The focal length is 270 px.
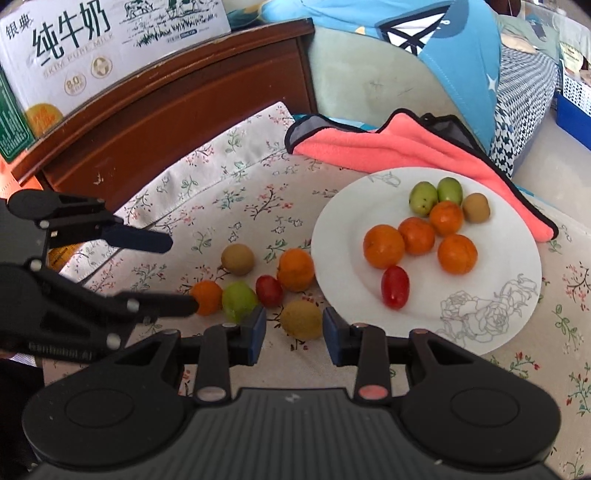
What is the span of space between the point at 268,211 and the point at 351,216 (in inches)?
3.46

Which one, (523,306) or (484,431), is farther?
(523,306)

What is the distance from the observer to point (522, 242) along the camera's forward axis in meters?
0.177

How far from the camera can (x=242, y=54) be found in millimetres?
323

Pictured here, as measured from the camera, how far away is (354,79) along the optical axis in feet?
1.193

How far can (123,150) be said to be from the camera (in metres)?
0.296

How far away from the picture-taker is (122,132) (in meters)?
0.283

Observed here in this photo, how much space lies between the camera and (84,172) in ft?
0.899

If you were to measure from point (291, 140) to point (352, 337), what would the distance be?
337 mm

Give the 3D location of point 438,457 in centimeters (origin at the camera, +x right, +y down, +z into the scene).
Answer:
(2.6, 3.8, 3.3)

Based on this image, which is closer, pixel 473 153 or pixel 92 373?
pixel 92 373

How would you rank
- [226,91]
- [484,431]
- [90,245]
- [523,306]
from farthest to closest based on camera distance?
[226,91] > [90,245] > [523,306] > [484,431]

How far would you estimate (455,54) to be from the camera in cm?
21.4

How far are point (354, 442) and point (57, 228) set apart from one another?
195mm

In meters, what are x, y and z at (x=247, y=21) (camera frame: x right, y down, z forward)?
(-0.093, -0.480, 0.431)

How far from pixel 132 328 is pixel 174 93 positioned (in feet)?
1.021

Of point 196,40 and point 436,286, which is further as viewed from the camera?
point 196,40

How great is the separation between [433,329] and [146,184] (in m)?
0.378

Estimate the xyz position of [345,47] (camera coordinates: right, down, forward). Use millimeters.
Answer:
(83, -307, 331)

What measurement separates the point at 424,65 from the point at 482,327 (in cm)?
30.3

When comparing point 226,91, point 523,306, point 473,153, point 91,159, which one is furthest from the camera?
point 226,91

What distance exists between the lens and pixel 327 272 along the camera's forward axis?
8.12 inches

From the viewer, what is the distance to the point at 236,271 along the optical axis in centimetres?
22.8
